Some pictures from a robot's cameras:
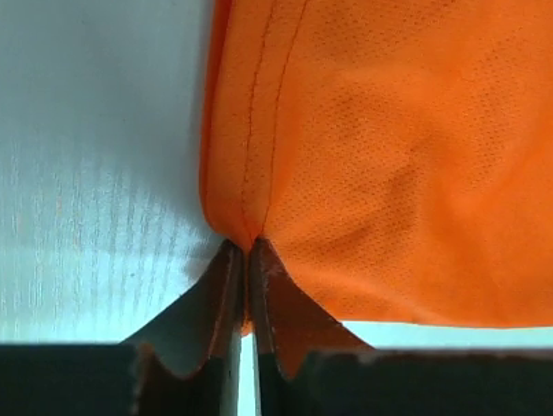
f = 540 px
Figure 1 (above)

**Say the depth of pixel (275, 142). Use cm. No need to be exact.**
13

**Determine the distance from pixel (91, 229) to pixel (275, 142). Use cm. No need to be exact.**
5

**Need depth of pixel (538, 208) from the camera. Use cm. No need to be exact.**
16

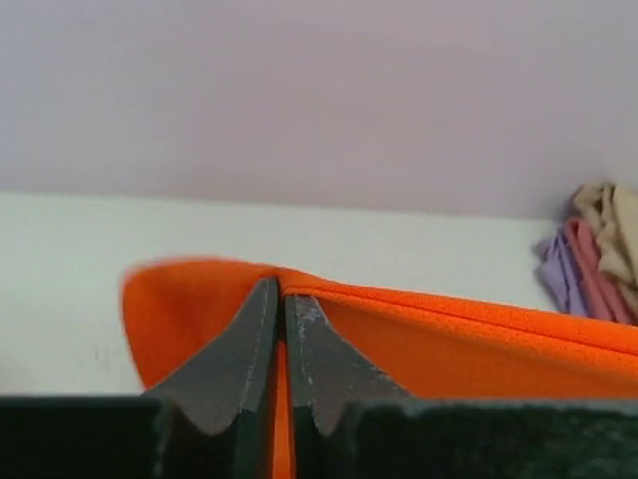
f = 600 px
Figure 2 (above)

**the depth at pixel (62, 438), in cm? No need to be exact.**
3

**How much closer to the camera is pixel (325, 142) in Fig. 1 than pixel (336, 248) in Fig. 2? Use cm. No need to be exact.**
59

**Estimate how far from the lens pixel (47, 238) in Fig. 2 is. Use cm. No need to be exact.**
67

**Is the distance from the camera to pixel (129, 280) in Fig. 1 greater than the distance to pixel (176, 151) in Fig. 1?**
yes

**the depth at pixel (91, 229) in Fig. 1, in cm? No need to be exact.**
13

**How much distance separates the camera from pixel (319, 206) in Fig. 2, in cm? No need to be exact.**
76

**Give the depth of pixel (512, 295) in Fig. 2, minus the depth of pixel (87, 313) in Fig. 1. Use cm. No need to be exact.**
56

